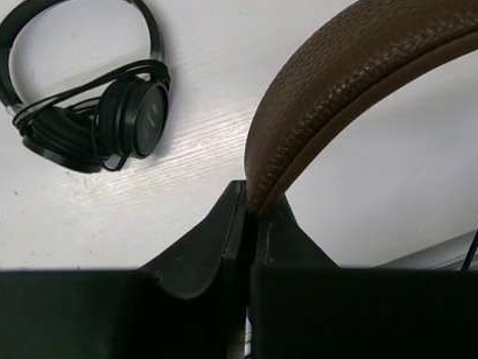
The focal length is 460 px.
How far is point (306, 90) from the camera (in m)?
0.104
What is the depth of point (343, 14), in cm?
11.4
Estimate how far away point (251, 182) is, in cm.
11.6
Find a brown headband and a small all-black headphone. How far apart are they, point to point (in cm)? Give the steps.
Brown headband: pixel (437, 15), depth ≈ 9.2 cm
Small all-black headphone: pixel (91, 135), depth ≈ 35.3 cm
Difference in the image plane ≈ 17.7 cm
Depth difference = 35.3 - 9.2 = 26.1 cm
Distance = sqrt(difference in the image plane^2 + depth difference^2) = sqrt(17.7^2 + 26.1^2) = 31.5 cm
